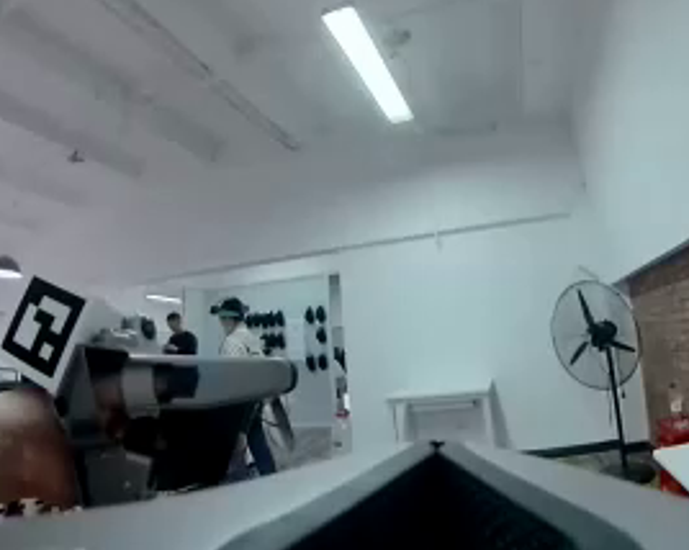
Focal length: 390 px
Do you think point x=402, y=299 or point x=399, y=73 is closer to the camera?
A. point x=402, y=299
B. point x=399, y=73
B
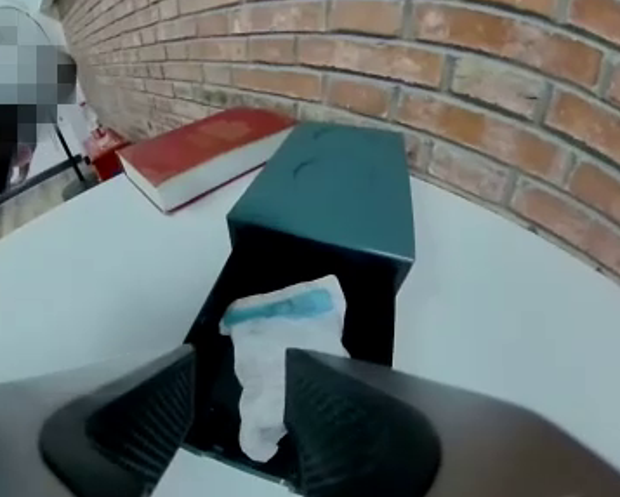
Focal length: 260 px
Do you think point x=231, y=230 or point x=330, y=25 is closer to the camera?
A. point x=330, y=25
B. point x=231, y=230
B
